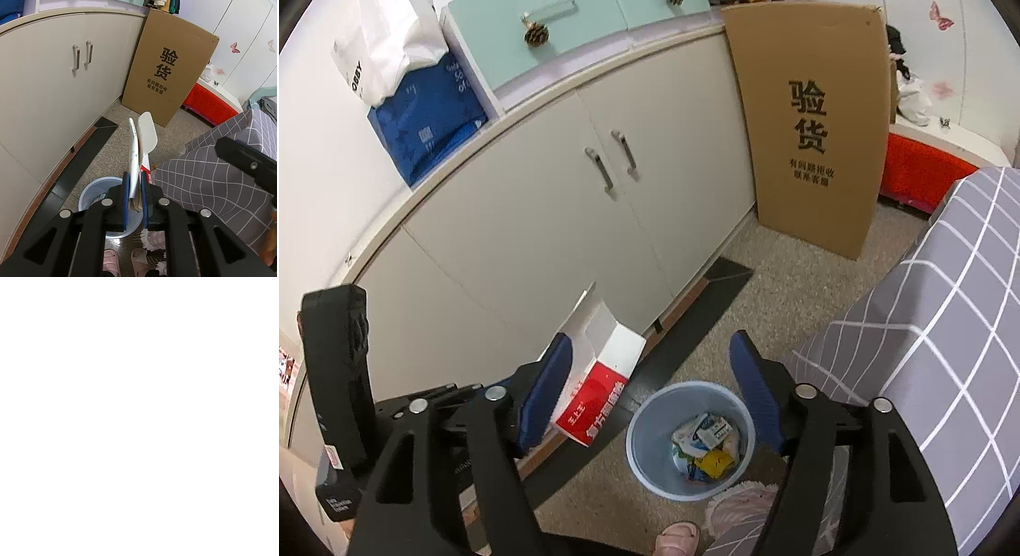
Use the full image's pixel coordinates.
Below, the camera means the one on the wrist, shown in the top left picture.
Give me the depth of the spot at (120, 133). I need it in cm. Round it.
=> 96
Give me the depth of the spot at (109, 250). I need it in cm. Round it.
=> 51
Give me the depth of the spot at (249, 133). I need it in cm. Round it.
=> 19
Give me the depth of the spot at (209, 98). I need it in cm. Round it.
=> 113
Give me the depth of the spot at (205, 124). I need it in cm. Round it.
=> 135
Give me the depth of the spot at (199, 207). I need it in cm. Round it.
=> 27
